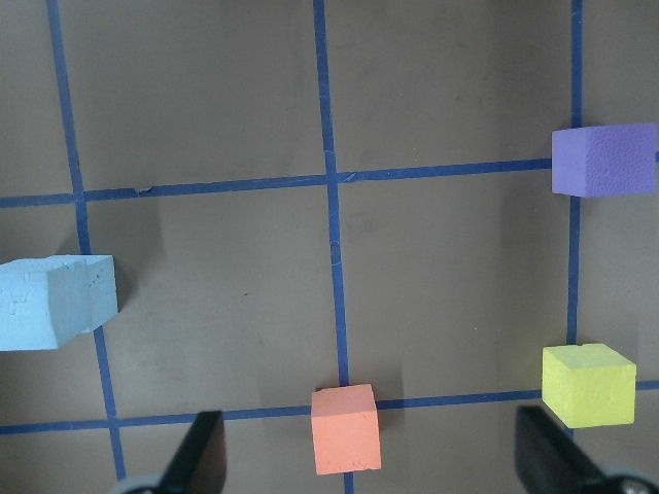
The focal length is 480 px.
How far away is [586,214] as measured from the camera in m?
0.471

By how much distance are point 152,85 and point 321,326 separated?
0.927ft

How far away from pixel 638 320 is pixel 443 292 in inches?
8.08

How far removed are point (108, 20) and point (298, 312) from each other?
0.326m

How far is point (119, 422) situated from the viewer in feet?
1.652

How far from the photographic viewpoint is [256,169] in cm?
46.0

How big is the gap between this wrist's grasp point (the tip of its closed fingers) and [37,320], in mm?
314

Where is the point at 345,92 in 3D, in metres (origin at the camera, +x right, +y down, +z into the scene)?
(0.013, -0.145, 0.448)

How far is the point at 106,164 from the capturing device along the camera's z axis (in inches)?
18.02

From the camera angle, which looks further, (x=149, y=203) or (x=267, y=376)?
(x=267, y=376)

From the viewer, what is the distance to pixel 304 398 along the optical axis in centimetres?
50.1

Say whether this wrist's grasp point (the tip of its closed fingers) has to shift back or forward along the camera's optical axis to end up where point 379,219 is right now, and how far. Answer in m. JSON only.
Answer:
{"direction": "forward", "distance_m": 0.309}

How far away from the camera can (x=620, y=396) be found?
437mm

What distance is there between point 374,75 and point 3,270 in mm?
353

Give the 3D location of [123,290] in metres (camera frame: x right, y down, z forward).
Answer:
(-0.209, 0.044, 0.479)

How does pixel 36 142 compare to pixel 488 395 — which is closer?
pixel 36 142

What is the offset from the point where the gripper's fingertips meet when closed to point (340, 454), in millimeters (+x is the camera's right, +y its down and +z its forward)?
(-4, 134, 283)

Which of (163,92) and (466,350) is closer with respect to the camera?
(163,92)

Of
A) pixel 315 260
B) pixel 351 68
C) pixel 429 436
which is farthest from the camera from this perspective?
pixel 429 436

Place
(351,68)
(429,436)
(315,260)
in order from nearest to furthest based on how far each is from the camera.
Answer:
(351,68) < (315,260) < (429,436)

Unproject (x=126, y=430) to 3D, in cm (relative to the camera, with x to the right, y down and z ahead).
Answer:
(-21.7, 19.4, 50.5)

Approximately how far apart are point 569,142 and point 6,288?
47.9 cm

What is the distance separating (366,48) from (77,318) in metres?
0.351

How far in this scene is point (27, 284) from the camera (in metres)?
0.362

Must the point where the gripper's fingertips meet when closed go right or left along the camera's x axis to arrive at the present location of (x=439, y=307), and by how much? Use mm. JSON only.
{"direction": "right", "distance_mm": 97}

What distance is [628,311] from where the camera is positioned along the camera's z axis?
0.488 m

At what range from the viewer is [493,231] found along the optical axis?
0.473m
